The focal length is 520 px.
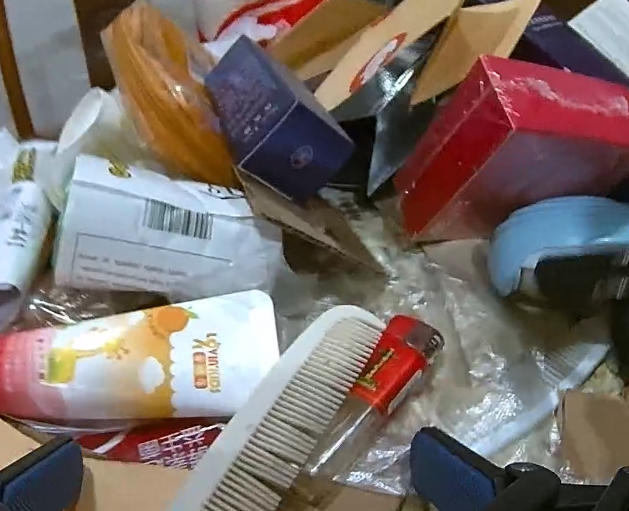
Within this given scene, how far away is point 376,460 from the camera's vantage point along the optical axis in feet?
0.49

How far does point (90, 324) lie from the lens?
165 millimetres

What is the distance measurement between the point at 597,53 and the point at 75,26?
1208 millimetres

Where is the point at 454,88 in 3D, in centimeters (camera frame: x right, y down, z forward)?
(5.7, -6.7, 19.5)

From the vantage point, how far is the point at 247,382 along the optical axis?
0.16 metres

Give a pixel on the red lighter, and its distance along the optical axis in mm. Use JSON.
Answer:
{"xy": [394, 372], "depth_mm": 171}

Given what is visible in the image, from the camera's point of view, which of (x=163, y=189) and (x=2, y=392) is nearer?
(x=2, y=392)

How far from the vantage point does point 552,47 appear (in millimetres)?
230

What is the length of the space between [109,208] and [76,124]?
0.257ft

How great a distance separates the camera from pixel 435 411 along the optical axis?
0.538 feet

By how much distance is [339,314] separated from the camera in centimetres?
17.6

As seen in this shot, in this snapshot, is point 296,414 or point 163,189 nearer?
point 296,414

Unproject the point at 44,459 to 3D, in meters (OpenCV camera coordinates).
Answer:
(-0.061, 0.046, 0.100)

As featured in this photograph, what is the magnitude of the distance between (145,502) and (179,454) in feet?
0.06

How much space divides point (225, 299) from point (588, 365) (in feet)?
0.46

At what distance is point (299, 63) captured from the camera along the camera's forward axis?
330mm

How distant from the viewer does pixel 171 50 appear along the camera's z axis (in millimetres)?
255

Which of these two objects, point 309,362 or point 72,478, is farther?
point 309,362
